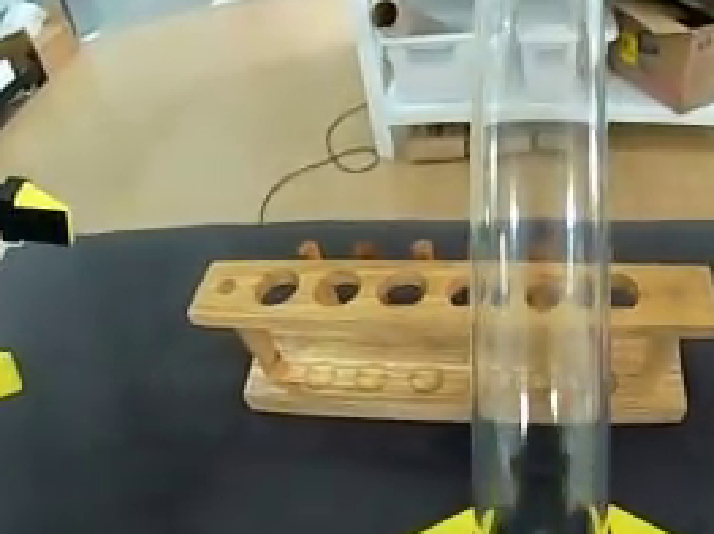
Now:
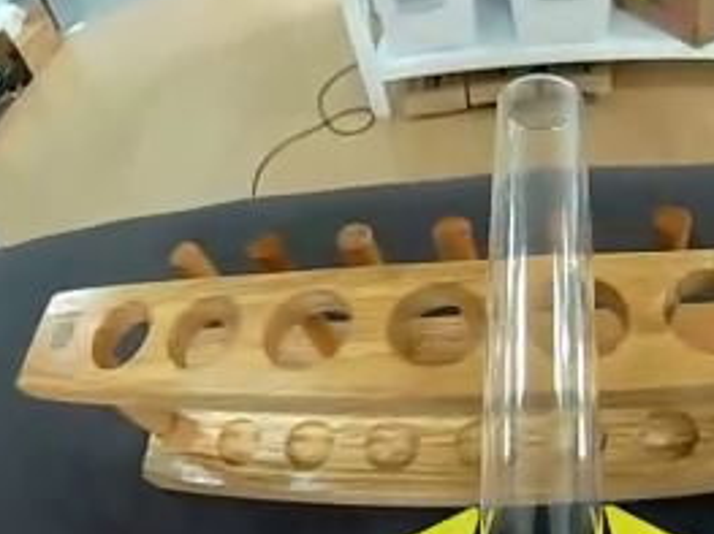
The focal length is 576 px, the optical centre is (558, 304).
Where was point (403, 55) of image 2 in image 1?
[410, 102]
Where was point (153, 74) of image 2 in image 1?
[168, 92]
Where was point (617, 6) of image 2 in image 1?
[610, 71]
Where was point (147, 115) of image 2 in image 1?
[161, 131]
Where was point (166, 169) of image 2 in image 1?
[178, 186]
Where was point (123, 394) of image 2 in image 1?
[279, 319]
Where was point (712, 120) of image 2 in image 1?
[690, 182]
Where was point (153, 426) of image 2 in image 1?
[263, 358]
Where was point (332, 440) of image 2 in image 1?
[387, 374]
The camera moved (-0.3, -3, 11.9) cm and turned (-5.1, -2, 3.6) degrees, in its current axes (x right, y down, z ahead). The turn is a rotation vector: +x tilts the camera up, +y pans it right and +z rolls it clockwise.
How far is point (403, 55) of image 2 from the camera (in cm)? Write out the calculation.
Match in image 1: (410, 102)
Lens distortion: too large to triangulate
Estimated depth ≈ 139.8 cm
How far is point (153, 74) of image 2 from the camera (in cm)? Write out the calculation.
Match in image 1: (168, 92)
Lens distortion: too large to triangulate
Estimated depth ≈ 186.4 cm
